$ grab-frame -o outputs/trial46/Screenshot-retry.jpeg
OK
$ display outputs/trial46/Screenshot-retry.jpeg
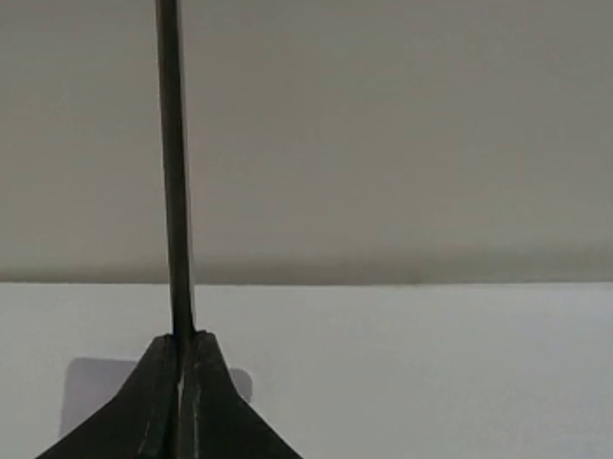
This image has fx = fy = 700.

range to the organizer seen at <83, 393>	31.4 centimeters
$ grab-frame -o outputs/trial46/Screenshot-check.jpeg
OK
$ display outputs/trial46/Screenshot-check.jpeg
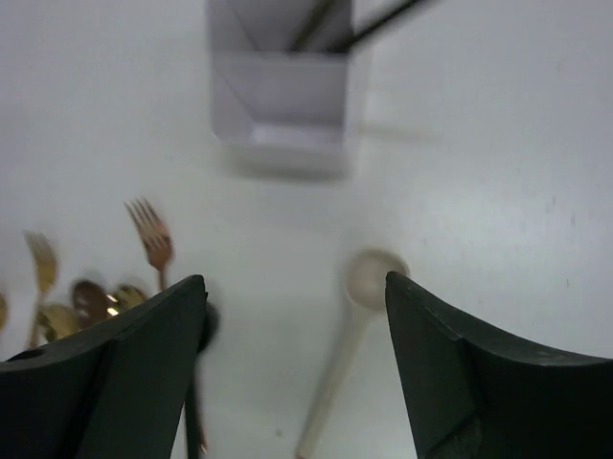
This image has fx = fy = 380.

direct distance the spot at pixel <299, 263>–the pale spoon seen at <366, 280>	5.7 centimeters
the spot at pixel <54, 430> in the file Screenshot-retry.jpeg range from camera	43.8 centimeters
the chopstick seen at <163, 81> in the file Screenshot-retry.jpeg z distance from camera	36.6 centimeters
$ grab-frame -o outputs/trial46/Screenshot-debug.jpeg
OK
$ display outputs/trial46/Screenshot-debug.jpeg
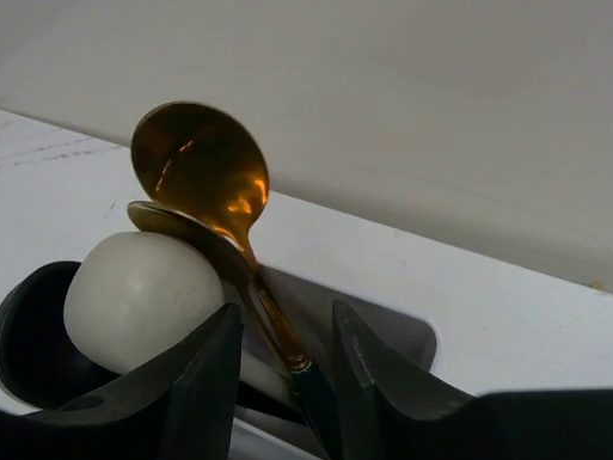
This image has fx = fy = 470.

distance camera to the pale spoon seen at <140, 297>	12.9 centimeters
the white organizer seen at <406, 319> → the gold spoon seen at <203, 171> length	7.7 centimeters
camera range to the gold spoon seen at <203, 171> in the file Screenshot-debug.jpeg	14.6 centimeters
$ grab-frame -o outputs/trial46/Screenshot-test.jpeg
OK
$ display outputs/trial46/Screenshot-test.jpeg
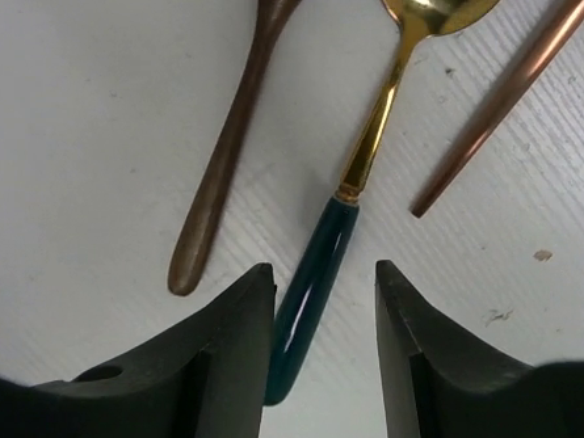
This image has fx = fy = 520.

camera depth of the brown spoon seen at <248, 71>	16.0 centimeters
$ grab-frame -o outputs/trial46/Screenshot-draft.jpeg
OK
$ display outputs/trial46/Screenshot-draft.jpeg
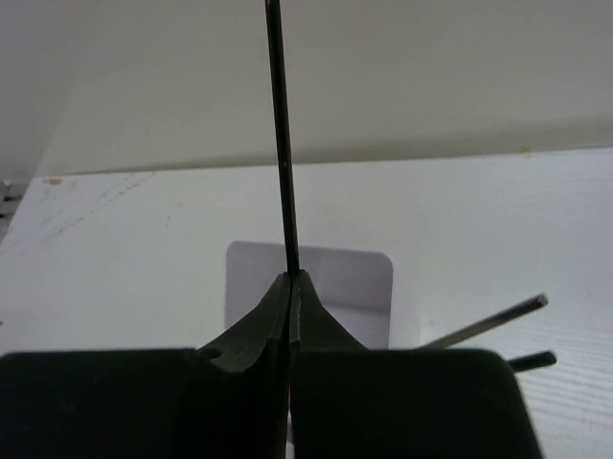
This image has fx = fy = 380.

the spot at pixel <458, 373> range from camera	3.2 centimeters
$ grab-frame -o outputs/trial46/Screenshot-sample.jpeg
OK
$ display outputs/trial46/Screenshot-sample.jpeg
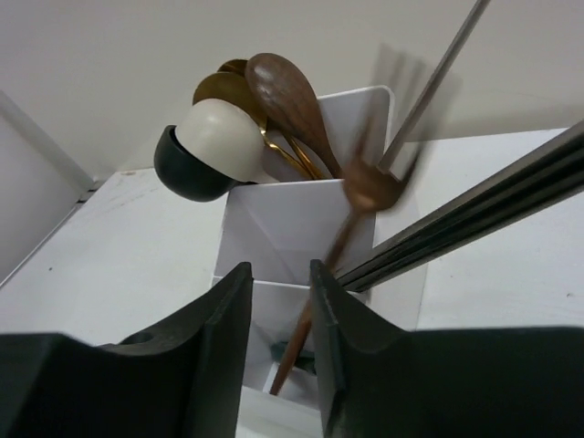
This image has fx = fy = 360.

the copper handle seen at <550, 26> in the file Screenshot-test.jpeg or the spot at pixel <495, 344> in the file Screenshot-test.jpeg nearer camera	the copper handle seen at <550, 26> in the file Screenshot-test.jpeg
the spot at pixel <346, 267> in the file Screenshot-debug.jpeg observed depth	31.9 centimeters
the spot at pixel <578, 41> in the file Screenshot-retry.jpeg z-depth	34.2 centimeters
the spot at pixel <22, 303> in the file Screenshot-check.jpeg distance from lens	35.8 centimeters
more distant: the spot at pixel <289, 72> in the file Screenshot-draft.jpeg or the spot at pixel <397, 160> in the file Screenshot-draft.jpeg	the spot at pixel <397, 160> in the file Screenshot-draft.jpeg
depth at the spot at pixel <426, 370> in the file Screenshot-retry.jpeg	44.4 centimeters
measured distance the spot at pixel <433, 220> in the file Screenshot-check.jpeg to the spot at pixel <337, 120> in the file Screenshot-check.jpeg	10.5 centimeters
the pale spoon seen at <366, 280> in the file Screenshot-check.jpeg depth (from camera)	28.1 centimeters
